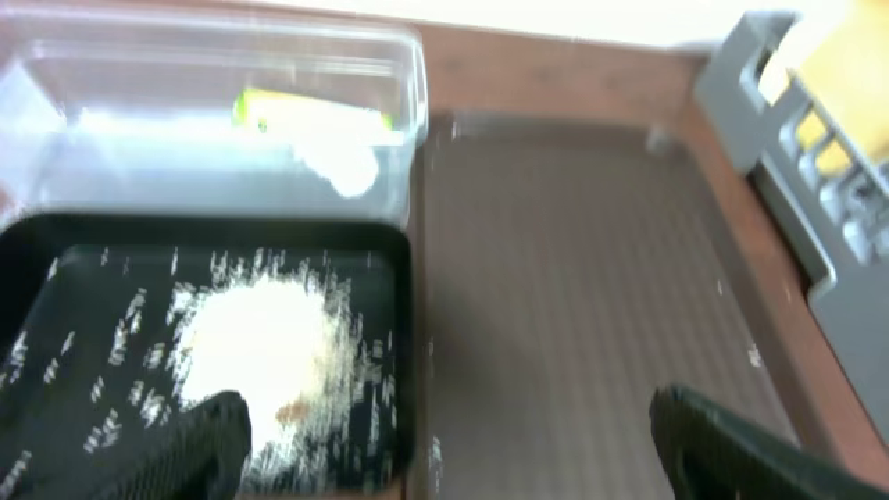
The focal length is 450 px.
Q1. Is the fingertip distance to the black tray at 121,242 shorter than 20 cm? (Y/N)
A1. N

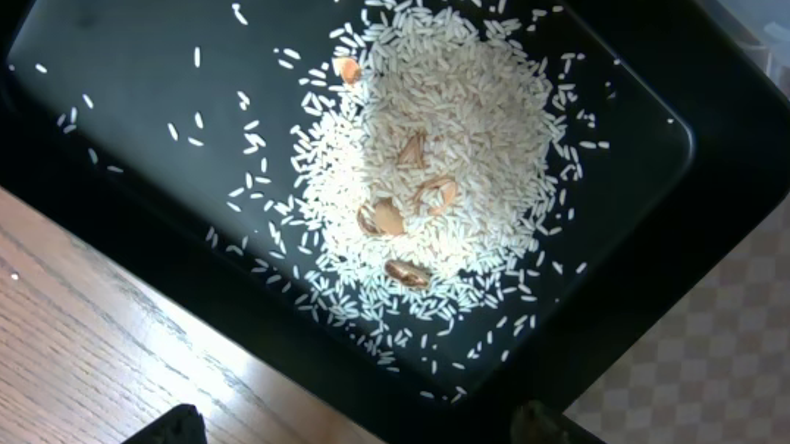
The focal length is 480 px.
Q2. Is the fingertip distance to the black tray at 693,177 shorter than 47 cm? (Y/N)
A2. Y

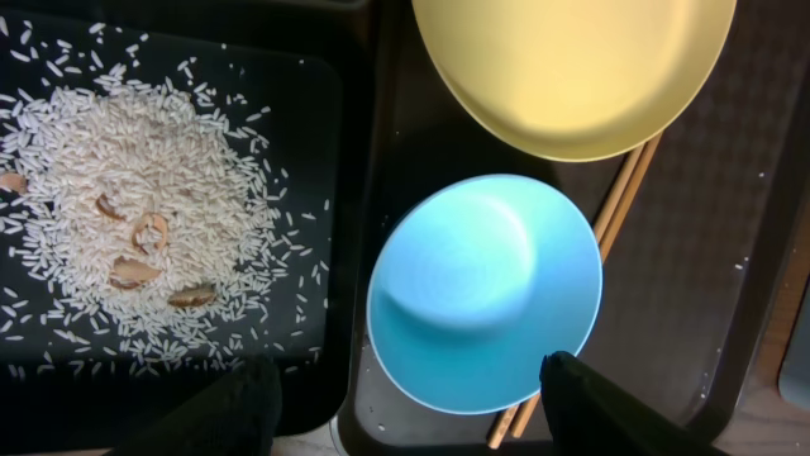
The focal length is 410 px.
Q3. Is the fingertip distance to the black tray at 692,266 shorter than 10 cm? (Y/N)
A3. N

